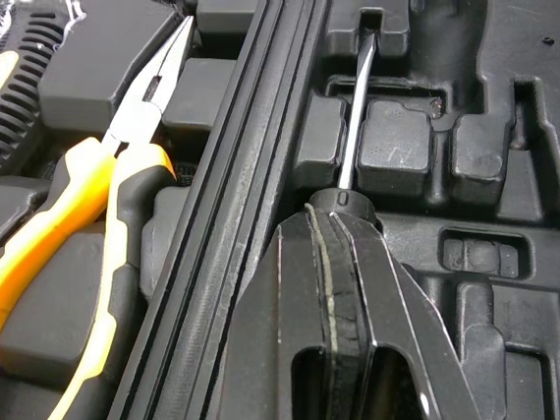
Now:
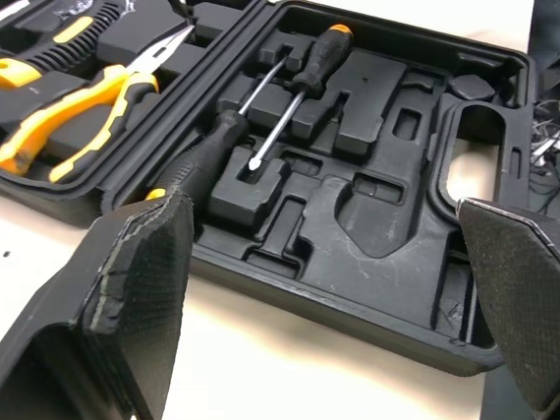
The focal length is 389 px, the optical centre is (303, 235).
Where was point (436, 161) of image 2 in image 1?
out of view
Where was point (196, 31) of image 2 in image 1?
[200, 27]
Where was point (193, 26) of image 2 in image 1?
[191, 17]
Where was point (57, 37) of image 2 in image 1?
out of view
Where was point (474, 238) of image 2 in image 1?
on the gripper
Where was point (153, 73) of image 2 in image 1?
[155, 138]
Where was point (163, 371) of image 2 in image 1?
on the gripper
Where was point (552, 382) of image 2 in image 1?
on the gripper
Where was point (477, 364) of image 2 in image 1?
out of view
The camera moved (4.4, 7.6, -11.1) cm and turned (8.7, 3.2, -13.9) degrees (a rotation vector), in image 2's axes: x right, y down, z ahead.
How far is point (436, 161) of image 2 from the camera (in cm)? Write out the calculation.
Match in image 1: out of view, so can't triangulate
Depth by eye ~ 20.8 cm
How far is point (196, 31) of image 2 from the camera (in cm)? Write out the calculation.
Match in image 1: (200, 27)
Lens distortion: small
Corrected for the turn = (200, 27) rotated by (-8.7, -3.2, 13.9) degrees = (228, 76)
Disparity in y = 76 - 31 = 45 px
Pixels from centre = 76 - 235 = -159 px
Depth = (focal length * move down - pixels from centre * move ahead) / disparity = (389 * 7.6 - (-159) * (-11.1)) / 45 = (2956.4 - 1764.9) / 45 = 1191.5 / 45 = 26.5 cm
